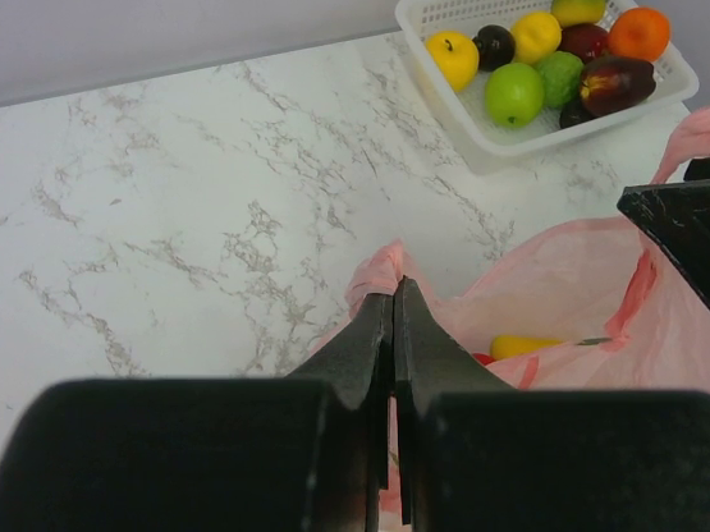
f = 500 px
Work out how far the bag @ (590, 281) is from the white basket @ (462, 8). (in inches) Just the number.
18.9
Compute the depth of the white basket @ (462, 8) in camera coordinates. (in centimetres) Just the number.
68.3
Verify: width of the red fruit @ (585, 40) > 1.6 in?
Yes.
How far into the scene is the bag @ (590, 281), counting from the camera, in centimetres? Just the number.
34.6
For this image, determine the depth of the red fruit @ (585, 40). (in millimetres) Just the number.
697
